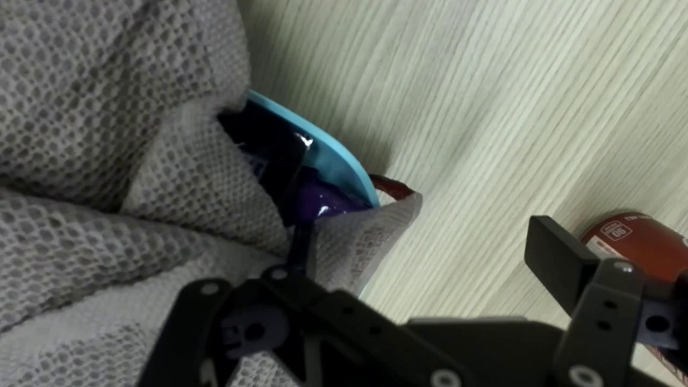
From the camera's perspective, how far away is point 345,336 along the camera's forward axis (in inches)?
3.21

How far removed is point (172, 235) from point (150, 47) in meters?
0.069

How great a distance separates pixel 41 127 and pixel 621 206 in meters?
0.293

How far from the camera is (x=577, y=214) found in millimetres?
233

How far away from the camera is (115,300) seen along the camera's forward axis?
0.471ft

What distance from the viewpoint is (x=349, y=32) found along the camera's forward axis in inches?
6.93

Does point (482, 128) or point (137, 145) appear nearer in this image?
point (137, 145)

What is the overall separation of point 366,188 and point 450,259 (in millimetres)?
92

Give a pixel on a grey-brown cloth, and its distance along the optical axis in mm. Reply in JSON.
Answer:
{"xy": [64, 80], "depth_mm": 138}

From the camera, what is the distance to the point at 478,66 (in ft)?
0.622

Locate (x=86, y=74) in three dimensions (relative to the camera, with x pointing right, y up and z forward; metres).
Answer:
(-0.092, 0.040, 0.138)

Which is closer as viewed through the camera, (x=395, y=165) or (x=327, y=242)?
(x=327, y=242)

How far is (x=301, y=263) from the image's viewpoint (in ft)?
0.401

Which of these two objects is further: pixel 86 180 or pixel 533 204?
pixel 533 204

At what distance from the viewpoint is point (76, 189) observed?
15.7cm

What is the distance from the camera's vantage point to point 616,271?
10.9 cm

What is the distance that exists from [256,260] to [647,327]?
130mm

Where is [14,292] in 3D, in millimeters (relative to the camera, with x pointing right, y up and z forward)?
(-116, -36, 137)
